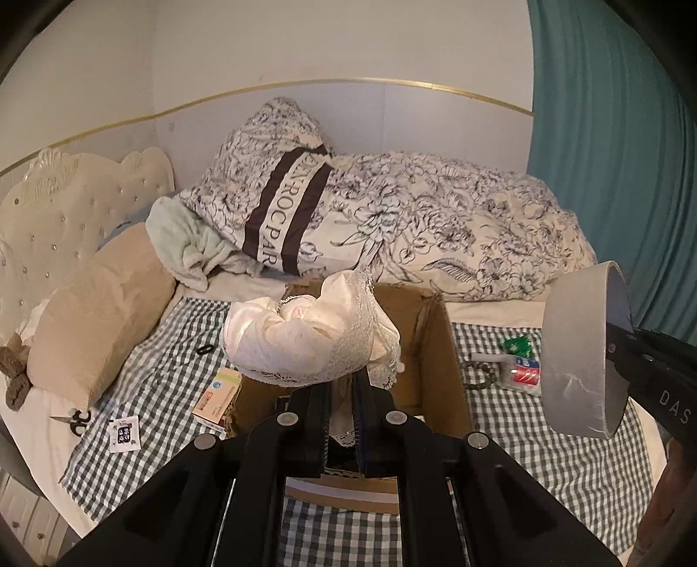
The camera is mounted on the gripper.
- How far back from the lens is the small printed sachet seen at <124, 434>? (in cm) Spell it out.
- Twenty-nine centimetres
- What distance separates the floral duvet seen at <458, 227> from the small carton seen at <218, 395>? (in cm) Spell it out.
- Sixty centimetres
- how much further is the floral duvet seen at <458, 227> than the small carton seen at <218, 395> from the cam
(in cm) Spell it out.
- Nineteen centimetres
